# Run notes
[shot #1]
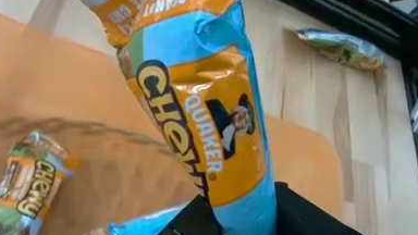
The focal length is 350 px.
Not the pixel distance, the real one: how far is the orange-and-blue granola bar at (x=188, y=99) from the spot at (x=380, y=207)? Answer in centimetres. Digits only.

32.4

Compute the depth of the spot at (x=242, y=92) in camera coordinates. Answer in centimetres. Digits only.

7.1

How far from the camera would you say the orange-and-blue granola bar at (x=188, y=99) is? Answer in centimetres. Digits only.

6.9

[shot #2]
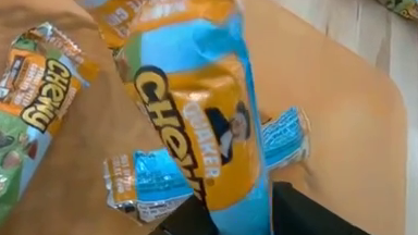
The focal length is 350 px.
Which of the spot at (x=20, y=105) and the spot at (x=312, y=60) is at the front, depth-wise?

spot at (x=20, y=105)

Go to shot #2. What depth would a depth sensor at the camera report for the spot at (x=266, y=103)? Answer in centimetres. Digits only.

24.3

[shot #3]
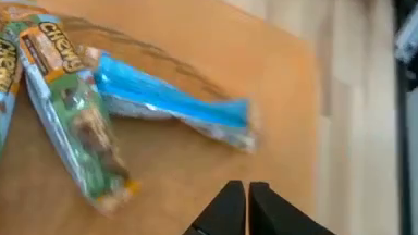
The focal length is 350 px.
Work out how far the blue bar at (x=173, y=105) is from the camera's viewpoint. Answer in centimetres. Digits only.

23.0

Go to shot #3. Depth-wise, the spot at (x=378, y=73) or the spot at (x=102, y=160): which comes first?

spot at (x=102, y=160)

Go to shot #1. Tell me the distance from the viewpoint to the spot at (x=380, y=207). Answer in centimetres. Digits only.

33.1

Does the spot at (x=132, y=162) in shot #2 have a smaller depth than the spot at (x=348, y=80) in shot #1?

yes

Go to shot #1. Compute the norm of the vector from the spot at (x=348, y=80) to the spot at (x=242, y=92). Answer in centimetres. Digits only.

35.9

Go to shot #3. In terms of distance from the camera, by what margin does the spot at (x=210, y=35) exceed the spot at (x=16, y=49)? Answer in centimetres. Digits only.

10.1

